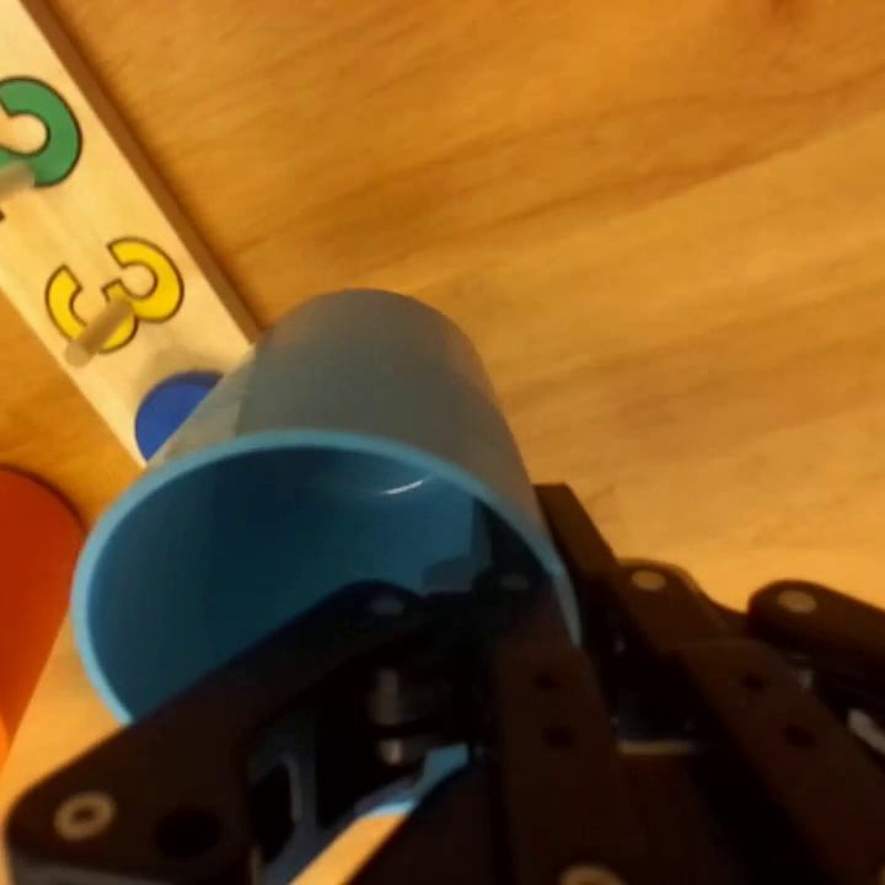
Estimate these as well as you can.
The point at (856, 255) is 0.0 centimeters above the tabletop.
